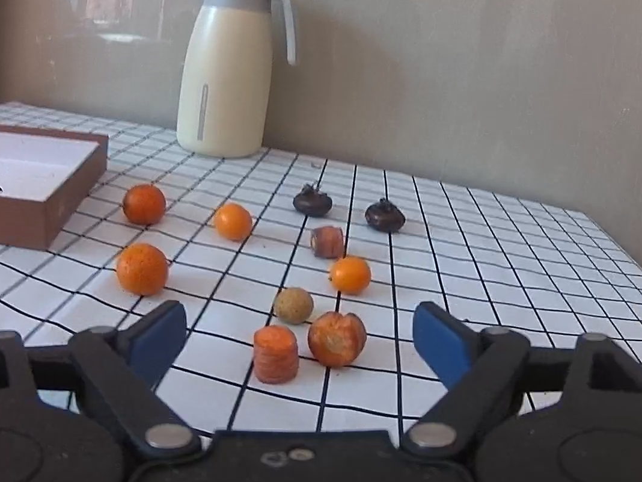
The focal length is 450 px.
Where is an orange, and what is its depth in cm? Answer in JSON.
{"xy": [140, 264], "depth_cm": 30.4}
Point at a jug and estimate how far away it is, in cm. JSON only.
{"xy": [224, 90], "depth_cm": 60.8}
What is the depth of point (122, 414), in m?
0.06
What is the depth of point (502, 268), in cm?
45.5
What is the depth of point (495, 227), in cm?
56.6
